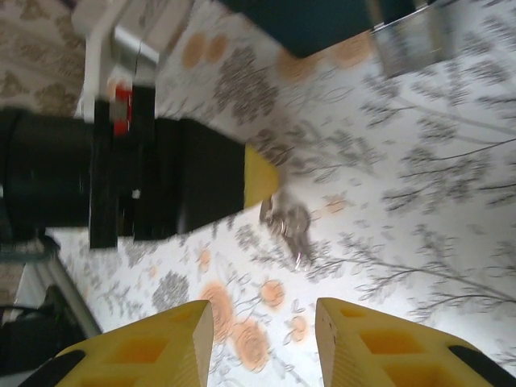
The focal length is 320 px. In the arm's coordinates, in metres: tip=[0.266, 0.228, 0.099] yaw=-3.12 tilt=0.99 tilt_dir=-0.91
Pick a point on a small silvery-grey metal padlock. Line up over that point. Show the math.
Small silvery-grey metal padlock: pixel (411, 43)
Where the gripper would land: (381, 301)
Gap right in the picture: about 0.039 m
Gap up in the picture: about 0.115 m
Picture right, in the arm's axes = (cos(yaw), sin(yaw)) = (cos(-3.12), sin(-3.12)) = (-1.000, -0.022)
Picture up, in the arm's axes = (-sin(yaw), cos(yaw)) = (0.022, -1.000)
Move = gap right * picture right + gap up * picture up = 0.039 * (-1.000, -0.022) + 0.115 * (0.022, -1.000) = (-0.036, -0.116) m
New position = tip + move = (0.266, 0.228) + (-0.036, -0.116) = (0.230, 0.112) m
Distance to move = sqrt((-0.036)^2 + (-0.116)^2) = 0.121 m
Lined up to begin with (within 0.02 m)? 0.121 >= 0.02, so no
